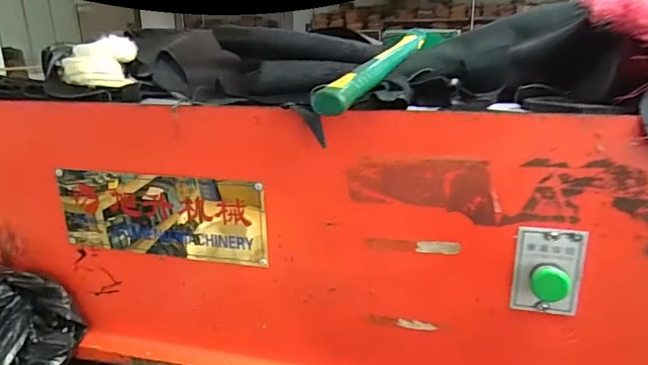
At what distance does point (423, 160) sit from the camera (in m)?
0.45

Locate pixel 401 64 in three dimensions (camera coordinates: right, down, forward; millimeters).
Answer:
(90, -137, 528)

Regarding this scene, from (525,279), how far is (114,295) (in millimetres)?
508

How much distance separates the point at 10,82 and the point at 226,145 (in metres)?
0.31

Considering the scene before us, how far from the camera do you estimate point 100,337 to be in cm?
61.1

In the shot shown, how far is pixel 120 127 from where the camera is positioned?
52.7 cm

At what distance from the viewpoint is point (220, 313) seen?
57.0 cm

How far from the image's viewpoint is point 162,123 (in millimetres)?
499

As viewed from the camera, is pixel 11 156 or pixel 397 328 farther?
pixel 11 156

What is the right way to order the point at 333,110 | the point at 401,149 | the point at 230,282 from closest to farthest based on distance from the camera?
the point at 333,110, the point at 401,149, the point at 230,282

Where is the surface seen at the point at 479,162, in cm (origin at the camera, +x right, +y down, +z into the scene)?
(14.7, -1.9, 43.3)

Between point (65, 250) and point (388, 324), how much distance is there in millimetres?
430

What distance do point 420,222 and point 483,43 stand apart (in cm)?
21.0

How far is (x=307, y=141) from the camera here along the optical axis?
0.47 metres

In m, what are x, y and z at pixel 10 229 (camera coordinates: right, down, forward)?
(-0.425, 0.064, 0.619)

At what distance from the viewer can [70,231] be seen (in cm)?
58.9

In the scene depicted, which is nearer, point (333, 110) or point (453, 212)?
point (333, 110)

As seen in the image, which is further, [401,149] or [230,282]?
[230,282]

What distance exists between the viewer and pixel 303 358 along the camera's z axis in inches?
21.37

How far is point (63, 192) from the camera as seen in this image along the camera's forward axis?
57.6 centimetres

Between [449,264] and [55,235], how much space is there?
0.50m

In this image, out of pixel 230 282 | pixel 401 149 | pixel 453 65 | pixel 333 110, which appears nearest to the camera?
pixel 333 110

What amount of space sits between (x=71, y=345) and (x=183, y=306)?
0.532ft
